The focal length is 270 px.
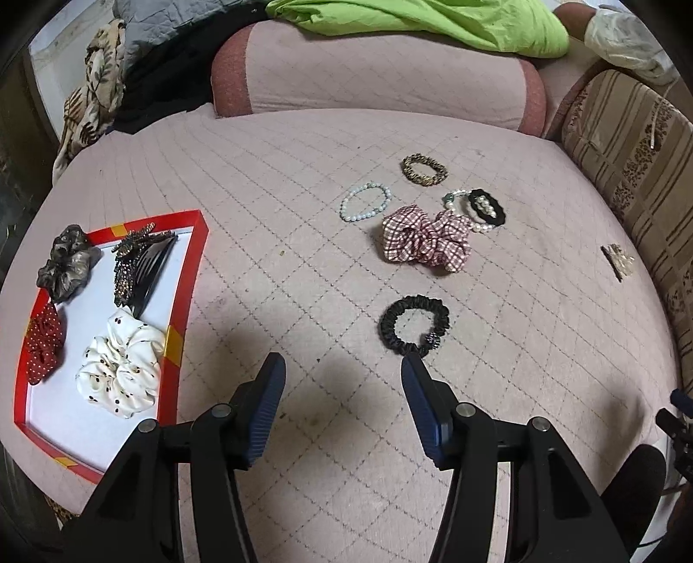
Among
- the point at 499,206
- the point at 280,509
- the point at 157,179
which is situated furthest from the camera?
the point at 157,179

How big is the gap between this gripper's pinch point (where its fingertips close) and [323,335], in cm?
7.4

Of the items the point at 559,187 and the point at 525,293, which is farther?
the point at 559,187

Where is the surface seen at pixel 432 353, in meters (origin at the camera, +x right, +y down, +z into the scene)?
(0.069, 0.050, 0.198)

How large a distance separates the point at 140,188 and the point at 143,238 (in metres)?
0.209

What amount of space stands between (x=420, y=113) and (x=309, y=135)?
0.276 m

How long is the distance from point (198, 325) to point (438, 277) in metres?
0.217

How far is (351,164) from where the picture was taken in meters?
0.316

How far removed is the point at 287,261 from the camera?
237 mm

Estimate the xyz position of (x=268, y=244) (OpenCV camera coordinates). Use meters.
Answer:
(-0.073, -0.043, 0.247)

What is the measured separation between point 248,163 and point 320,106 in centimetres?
25.4

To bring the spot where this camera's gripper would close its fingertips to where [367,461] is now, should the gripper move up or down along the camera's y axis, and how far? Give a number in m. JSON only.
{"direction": "down", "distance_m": 0.081}

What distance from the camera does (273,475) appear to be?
0.472 ft

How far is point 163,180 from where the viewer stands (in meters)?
0.307

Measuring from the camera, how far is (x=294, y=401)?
0.174 m

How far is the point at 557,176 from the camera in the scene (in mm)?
357

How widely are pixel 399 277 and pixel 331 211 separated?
0.103m

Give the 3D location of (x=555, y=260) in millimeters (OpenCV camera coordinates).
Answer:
(260, -36, 251)

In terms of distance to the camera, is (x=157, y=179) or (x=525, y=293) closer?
(x=525, y=293)

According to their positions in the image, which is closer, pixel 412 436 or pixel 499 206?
pixel 412 436

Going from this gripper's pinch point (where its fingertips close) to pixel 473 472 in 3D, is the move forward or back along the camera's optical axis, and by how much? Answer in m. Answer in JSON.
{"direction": "back", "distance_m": 0.081}

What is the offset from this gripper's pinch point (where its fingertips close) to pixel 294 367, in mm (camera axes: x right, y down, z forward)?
(-36, 22, 57)

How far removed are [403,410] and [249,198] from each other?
265 mm

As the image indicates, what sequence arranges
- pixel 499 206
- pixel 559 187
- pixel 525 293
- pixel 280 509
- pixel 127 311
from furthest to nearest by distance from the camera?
pixel 559 187 → pixel 499 206 → pixel 525 293 → pixel 127 311 → pixel 280 509

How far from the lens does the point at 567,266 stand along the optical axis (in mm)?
247

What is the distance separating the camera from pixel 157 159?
0.342 m

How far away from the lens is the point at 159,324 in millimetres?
192
